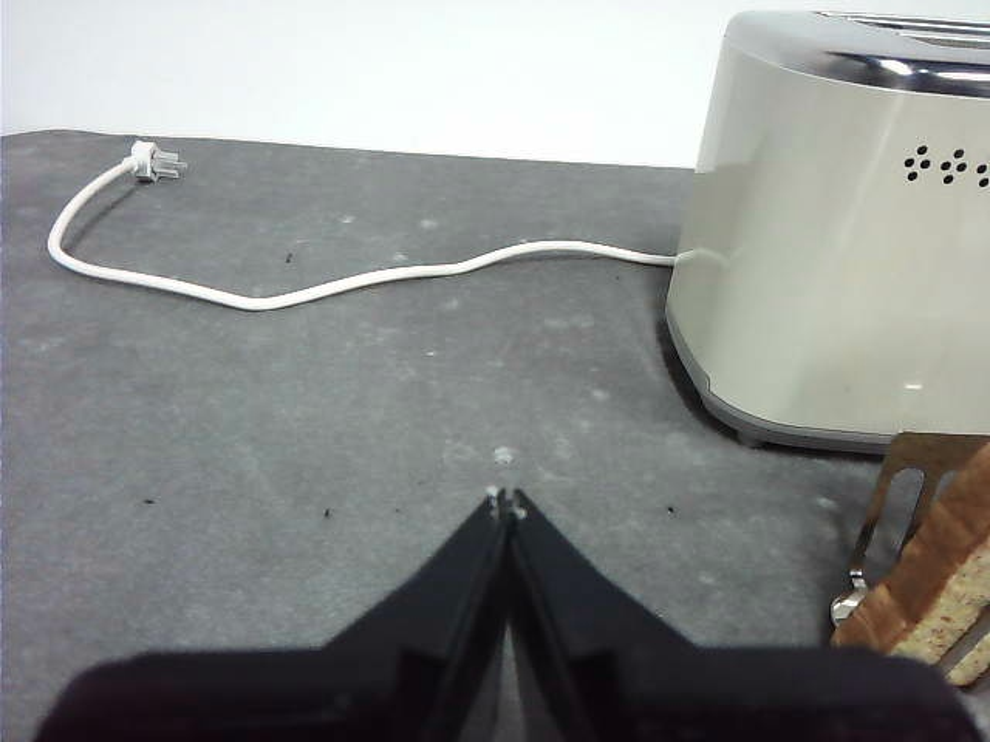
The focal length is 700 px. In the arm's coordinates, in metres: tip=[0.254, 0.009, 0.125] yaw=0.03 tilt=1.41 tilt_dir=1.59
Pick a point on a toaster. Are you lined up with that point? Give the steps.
Toaster: at (829, 294)
Where the gripper would land if it went straight down: below the picture
Offset right in the picture: about 0.133 m
Offset up in the picture: about 0.165 m
Picture right, in the arm's axes = (cos(yaw), sin(yaw)) = (cos(0.03), sin(0.03)) = (1.000, 0.030)
Picture up, in the arm's axes = (-sin(yaw), cos(yaw)) = (-0.030, 1.000)
Move = offset right * picture right + offset up * picture up = 0.133 * (1.000, 0.030) + 0.165 * (-0.030, 1.000) = (0.128, 0.169) m
Target = tip + move = (0.254, 0.009) + (0.128, 0.169) = (0.382, 0.178) m
Length of the move = sqrt(0.128^2 + 0.169^2) = 0.212 m
Lined up (within 0.02 m)? 0.212 >= 0.02, so no
